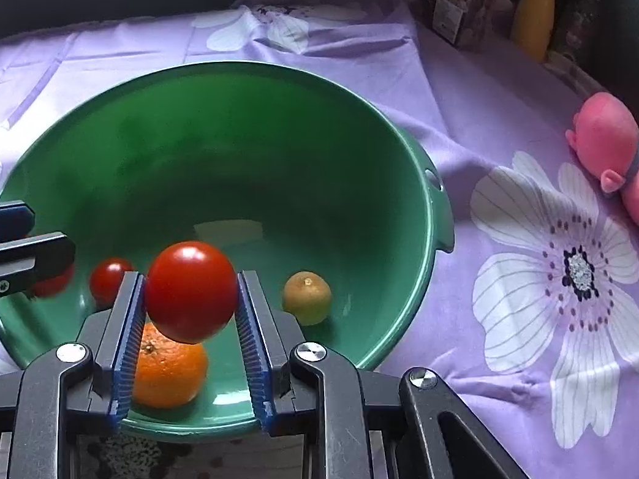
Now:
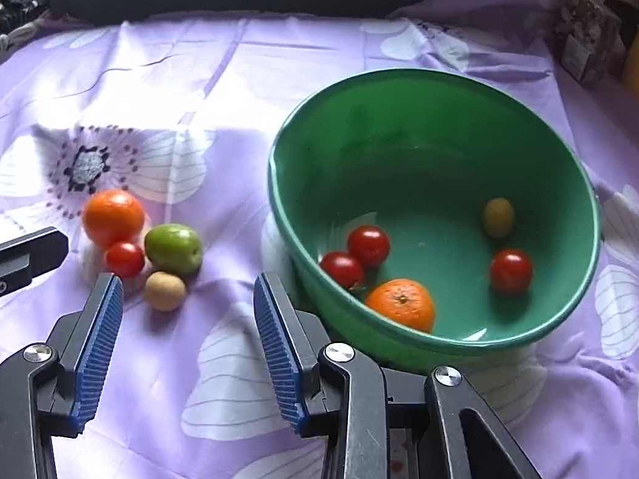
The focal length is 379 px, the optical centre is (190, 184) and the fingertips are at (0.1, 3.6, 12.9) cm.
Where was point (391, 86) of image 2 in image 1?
[166, 88]
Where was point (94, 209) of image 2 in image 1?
out of view
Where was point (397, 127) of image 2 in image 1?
[185, 133]
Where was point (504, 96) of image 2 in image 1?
[312, 78]
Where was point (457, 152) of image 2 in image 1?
[271, 150]
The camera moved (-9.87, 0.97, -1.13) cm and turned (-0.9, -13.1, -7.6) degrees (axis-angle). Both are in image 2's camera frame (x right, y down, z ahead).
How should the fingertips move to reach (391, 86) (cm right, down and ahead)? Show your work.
Match in image 1: (166, 88)
Lens distortion: too large to triangulate
Depth by eye ≈ 23.9 cm
Right of the camera ≈ 14.4 cm
Down from the camera ≈ -7.1 cm
From the fingertips = (right, down, depth) - fingertips = (14.4, -7.1, 23.9) - (0.1, 3.6, 12.9) = (14.3, -10.7, 11.0) cm
Would the fingertips close on that exact spot? no
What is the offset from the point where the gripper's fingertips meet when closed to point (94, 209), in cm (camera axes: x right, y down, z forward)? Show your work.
Match in image 1: out of view, so can't triangulate
Depth by eye ≈ 26.5 cm
Right of the camera ≈ -7.0 cm
Down from the camera ≈ 1.8 cm
From the fingertips = (right, down, depth) - fingertips = (-7.0, 1.8, 26.5) - (0.1, 3.6, 12.9) = (-7.1, -1.8, 13.6) cm
Would the fingertips close on that exact spot? no
